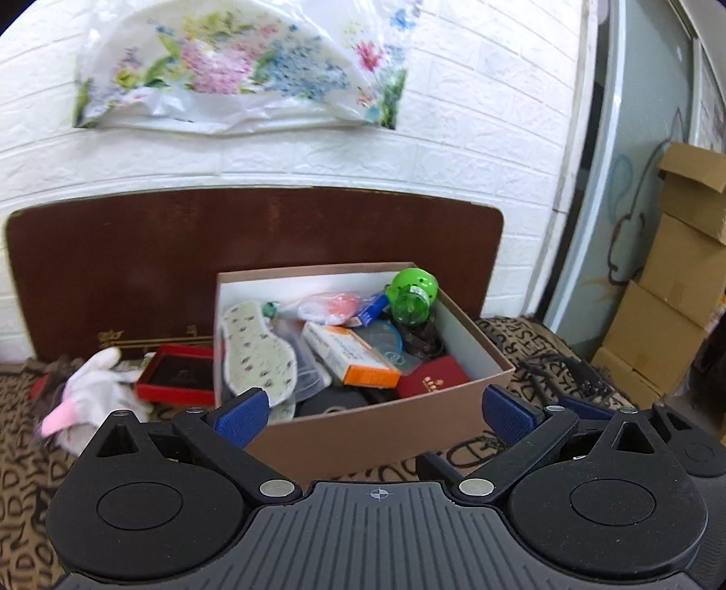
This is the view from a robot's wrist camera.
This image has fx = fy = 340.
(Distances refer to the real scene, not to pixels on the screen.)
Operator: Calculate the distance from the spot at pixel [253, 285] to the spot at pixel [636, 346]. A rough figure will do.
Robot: 1203 millimetres
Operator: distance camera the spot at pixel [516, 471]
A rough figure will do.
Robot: 65 millimetres
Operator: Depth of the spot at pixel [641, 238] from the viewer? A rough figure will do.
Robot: 921 millimetres
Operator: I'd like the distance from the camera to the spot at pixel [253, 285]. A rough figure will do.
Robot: 445 millimetres
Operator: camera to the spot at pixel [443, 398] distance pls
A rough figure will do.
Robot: 304 millimetres
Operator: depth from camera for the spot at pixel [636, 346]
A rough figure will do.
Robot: 935 millimetres
